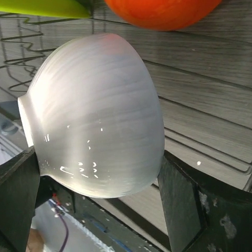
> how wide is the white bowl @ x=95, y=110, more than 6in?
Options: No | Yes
No
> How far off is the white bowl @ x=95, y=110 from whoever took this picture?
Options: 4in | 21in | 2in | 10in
4in
